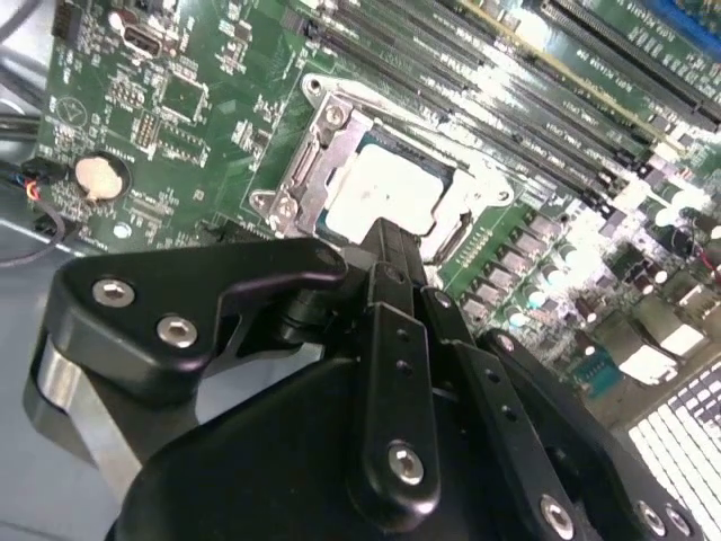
[INFO] distance from camera to the surface at column 717, row 265: 20 cm
[INFO] distance from camera to the surface at column 418, row 472: 6 cm
[INFO] distance from camera to the surface at column 690, row 487: 19 cm
